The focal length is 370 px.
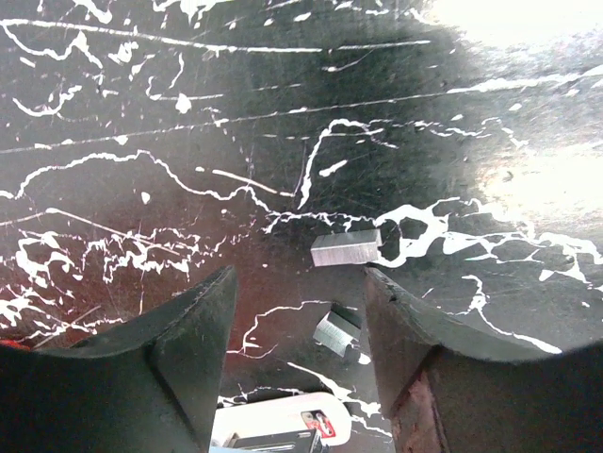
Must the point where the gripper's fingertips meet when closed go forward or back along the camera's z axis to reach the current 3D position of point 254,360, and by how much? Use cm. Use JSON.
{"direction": "forward", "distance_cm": 4.2}

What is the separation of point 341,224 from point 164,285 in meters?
0.10

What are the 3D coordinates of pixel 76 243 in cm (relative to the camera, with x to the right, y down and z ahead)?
(-12.0, 0.7, 19.3)

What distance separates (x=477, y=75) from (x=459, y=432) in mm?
102

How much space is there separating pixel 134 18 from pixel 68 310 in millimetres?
170

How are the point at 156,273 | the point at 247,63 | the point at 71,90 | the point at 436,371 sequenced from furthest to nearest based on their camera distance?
the point at 156,273 > the point at 71,90 > the point at 247,63 > the point at 436,371

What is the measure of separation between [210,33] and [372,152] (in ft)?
0.24

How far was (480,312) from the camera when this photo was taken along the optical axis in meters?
0.15

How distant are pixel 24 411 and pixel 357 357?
14.6 cm

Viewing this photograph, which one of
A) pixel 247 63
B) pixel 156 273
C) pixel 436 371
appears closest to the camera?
pixel 436 371

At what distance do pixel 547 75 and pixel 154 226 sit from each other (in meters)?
0.17

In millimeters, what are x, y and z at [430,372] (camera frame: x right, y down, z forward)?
(27, 31, 79)

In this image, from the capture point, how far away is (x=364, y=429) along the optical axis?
0.621ft

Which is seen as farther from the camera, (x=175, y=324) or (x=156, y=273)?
(x=156, y=273)

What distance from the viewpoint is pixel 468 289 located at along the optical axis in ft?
0.47

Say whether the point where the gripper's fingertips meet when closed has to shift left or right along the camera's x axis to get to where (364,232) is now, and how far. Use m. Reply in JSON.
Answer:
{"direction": "right", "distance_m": 0.026}

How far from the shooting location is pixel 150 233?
0.18m

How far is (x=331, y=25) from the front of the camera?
120 mm

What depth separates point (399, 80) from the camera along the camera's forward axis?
12.1 cm

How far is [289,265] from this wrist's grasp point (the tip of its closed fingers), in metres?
0.01

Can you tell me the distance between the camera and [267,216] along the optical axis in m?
0.15

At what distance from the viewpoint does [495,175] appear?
125 millimetres

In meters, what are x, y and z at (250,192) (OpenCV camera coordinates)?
(-0.022, -0.015, 0.153)

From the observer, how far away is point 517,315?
142mm

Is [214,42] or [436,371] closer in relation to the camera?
[436,371]

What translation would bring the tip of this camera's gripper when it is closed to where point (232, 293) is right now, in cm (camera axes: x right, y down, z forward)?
(-2.8, 0.8, 0.8)

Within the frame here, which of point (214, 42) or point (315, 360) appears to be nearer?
point (214, 42)
